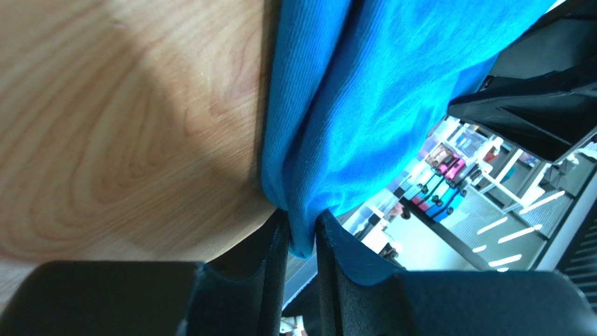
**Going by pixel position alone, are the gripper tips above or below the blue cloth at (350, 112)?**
below

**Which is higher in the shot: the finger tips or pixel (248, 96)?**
pixel (248, 96)

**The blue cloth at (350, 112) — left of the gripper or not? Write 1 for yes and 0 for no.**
0

